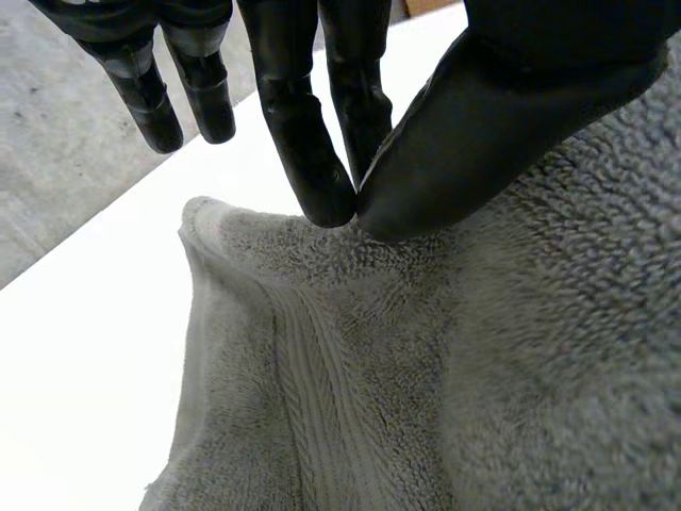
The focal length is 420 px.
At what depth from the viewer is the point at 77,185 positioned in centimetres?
58.6

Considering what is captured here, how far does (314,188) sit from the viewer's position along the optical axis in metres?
0.115

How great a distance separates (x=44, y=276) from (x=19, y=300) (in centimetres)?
4.0

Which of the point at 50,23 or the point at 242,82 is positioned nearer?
the point at 50,23

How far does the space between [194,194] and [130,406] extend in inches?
11.20

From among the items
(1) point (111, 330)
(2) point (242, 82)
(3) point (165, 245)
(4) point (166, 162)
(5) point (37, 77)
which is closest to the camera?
(1) point (111, 330)

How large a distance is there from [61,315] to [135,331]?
0.423 ft

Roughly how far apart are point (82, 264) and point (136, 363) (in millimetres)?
246

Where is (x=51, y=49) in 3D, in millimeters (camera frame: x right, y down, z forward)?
(-389, -281, 555)

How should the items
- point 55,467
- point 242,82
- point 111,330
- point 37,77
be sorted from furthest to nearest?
point 242,82
point 37,77
point 111,330
point 55,467

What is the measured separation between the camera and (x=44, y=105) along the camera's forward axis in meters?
0.550

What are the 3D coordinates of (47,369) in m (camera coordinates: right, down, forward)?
(-0.223, 0.084, 0.313)

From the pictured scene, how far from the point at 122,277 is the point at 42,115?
1.083 feet

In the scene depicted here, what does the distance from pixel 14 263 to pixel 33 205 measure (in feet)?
0.257

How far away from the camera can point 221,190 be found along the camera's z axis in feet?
1.471

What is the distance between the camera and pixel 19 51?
0.528m

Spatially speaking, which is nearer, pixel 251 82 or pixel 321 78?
pixel 321 78

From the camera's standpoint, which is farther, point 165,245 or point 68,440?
point 165,245

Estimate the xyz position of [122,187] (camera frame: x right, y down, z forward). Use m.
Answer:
(-0.335, -0.109, 0.636)

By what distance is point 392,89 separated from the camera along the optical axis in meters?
0.495

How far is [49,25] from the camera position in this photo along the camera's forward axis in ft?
1.812

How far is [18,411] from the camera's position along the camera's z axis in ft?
0.944

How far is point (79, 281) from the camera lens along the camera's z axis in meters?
0.422
